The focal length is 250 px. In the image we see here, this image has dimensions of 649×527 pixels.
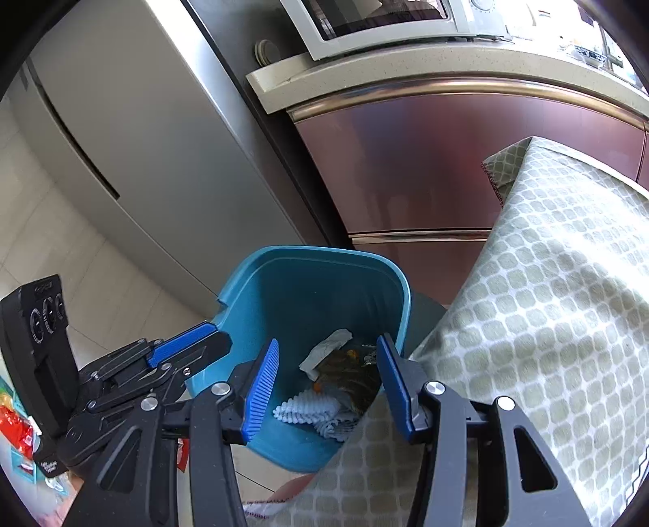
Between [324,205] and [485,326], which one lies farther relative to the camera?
[324,205]

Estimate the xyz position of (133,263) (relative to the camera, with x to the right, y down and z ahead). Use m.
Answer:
(-0.901, -0.083, 0.910)

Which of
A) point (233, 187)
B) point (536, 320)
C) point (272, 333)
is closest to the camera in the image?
point (536, 320)

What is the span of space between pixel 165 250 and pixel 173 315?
577 mm

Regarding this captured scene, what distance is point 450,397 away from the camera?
71mm

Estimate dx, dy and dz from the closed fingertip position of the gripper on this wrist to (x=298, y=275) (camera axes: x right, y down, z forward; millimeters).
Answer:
(-32, -43, 151)

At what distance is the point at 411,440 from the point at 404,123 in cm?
40.2

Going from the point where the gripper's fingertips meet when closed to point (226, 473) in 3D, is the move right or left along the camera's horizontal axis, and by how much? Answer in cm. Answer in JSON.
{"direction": "left", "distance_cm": 2.6}

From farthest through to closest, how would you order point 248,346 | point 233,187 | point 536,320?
point 233,187 → point 248,346 → point 536,320

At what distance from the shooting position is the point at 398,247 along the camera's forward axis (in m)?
0.571

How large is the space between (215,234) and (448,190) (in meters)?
0.516

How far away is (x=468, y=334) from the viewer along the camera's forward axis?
97 mm

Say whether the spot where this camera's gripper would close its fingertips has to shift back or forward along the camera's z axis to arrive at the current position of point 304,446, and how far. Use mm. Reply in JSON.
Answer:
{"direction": "forward", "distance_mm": 75}

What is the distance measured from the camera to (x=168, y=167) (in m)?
0.384

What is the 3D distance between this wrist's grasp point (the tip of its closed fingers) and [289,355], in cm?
24.3

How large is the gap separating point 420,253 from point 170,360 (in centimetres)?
55.6

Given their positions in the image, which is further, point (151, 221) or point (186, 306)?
point (186, 306)

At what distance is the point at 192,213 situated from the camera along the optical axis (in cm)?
49.9

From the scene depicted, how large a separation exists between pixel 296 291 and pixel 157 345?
0.181 metres

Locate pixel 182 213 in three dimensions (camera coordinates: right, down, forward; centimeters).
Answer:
(-34.1, -16.0, 50.8)

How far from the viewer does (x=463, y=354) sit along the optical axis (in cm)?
9.3

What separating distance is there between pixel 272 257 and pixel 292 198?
227 millimetres

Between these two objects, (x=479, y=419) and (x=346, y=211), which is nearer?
(x=479, y=419)

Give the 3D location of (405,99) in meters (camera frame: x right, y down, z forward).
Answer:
(0.118, -0.268, 0.283)

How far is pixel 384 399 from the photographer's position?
101 mm

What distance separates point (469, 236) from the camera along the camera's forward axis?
46.9 centimetres

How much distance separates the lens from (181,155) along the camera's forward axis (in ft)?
1.165
